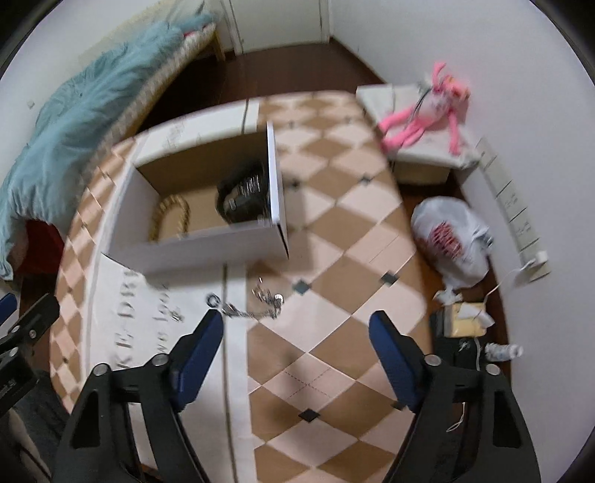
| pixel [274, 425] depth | 0.164 m |
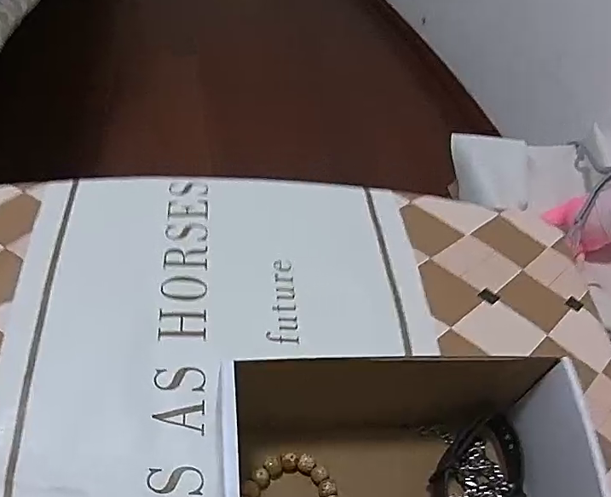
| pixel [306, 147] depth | 1.239 m |
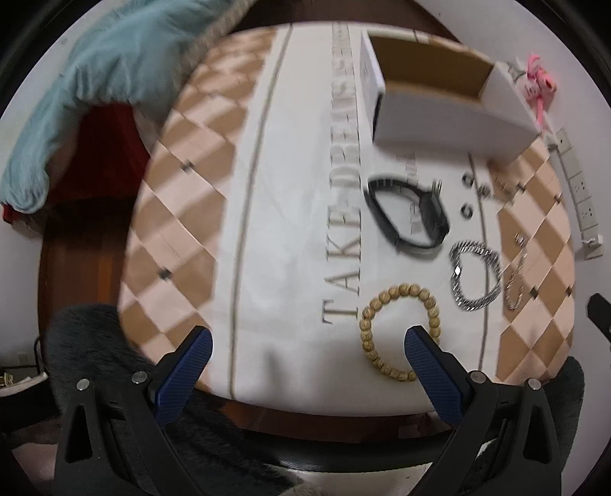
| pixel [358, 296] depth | 0.180 m |
